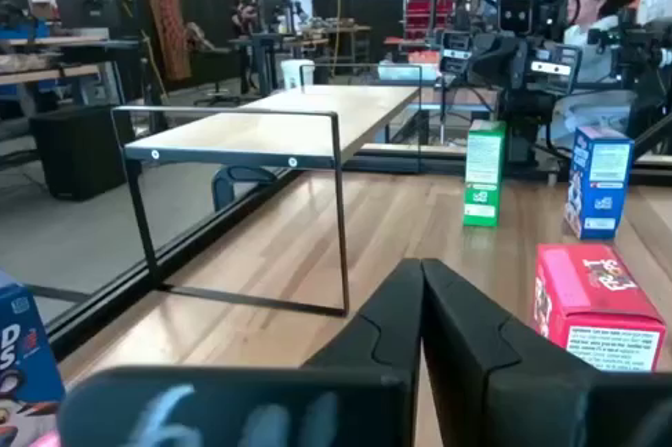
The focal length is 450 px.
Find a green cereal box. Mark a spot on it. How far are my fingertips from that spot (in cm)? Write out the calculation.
Where the fingertips would meet: at (425, 280), depth ≈ 11.0 cm
Green cereal box: at (486, 137), depth ≈ 52.6 cm
Forward = object depth - fingertip depth = 52.6 - 11.0 = 41.6 cm
Right of the fingertips ≈ 11.0 cm
Down from the fingertips ≈ -9.6 cm
Distance = √(forward² + right² + down²) = √(41.6² + 11.0² + (-9.6)²) = 44.1 cm
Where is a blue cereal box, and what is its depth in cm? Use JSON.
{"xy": [2, 389], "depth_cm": 23.1}
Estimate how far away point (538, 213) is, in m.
0.608
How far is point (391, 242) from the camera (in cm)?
53.8
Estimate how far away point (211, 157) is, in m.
0.374
